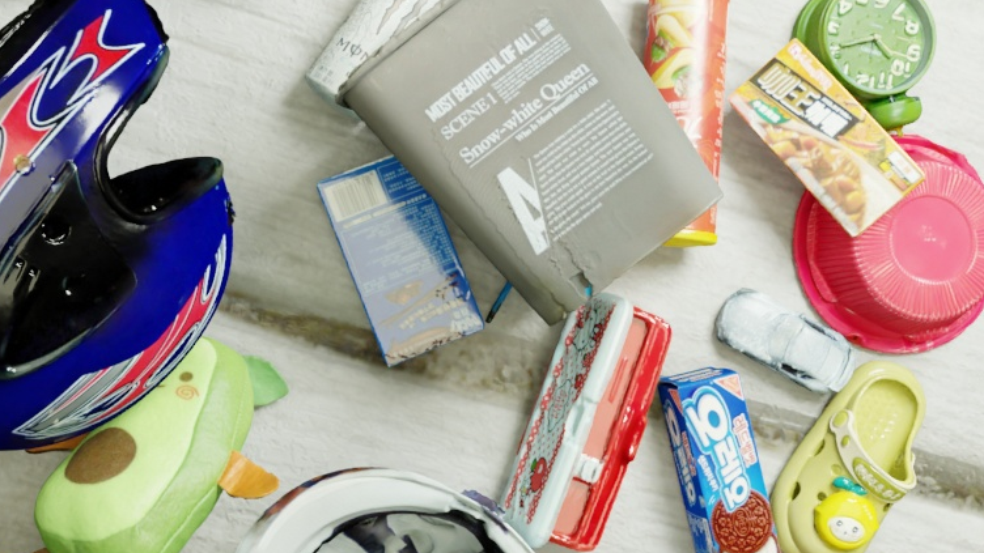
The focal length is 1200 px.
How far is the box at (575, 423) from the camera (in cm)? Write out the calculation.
Edges: (626, 301), (532, 548)
Actual size ≈ 20.6 cm
Size in the image = sqrt((626 - 532)^2 + (548 - 301)^2) = 264 px
Depth = focal length * actual size / size in the image = 1200 * 20.6 / 264 = 93.6 cm
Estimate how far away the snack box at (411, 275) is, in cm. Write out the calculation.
Edges: (361, 165), (435, 348)
Actual size ≈ 15.7 cm
Size in the image = sqrt((435 - 361)^2 + (348 - 165)^2) = 197 px
Depth = focal length * actual size / size in the image = 1200 * 15.7 / 197 = 95.6 cm
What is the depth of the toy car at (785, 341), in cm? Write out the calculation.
Edges: (721, 306), (850, 376)
Actual size ≈ 12.3 cm
Size in the image = sqrt((850 - 721)^2 + (376 - 306)^2) = 147 px
Depth = focal length * actual size / size in the image = 1200 * 12.3 / 147 = 100.4 cm
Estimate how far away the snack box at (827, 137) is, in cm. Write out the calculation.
Edges: (762, 67), (891, 208)
Actual size ≈ 15.4 cm
Size in the image = sqrt((891 - 762)^2 + (208 - 67)^2) = 191 px
Depth = focal length * actual size / size in the image = 1200 * 15.4 / 191 = 96.8 cm
